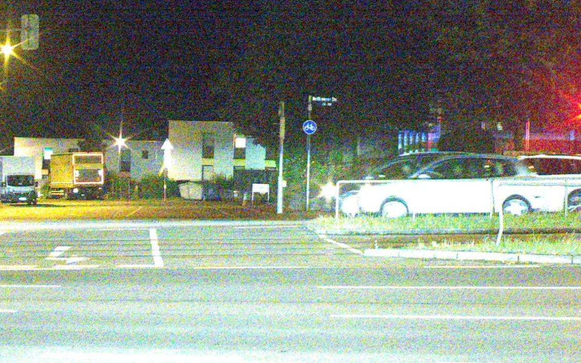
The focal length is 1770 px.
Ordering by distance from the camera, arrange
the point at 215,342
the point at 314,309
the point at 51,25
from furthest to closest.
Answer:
1. the point at 51,25
2. the point at 314,309
3. the point at 215,342

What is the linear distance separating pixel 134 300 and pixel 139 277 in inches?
122

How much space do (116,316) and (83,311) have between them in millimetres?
700

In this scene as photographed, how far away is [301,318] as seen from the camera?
16992 mm

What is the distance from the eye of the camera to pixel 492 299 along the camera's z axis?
748 inches

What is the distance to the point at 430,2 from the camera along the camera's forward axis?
5662 centimetres

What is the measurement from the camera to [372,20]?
190 ft

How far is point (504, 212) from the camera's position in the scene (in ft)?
114

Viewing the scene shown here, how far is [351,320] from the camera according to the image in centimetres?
1685

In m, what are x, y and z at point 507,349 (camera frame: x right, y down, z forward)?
(1.79, 1.38, 14.70)

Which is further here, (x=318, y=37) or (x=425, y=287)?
(x=318, y=37)

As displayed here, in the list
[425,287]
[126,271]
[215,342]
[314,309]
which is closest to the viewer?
[215,342]

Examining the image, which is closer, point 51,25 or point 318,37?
point 51,25

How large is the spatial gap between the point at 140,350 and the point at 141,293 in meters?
5.48

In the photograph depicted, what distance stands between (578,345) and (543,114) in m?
36.9

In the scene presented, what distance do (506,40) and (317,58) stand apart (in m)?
9.40

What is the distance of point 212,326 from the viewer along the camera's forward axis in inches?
635

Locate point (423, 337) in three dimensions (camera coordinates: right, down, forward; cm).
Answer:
(116, 136, 1551)

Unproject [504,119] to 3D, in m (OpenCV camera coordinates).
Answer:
(6.17, -1.77, 51.22)

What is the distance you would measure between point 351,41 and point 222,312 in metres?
40.5

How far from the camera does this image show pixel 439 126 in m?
65.1

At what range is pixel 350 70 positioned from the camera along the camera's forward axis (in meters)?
58.1

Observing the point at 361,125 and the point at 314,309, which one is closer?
the point at 314,309
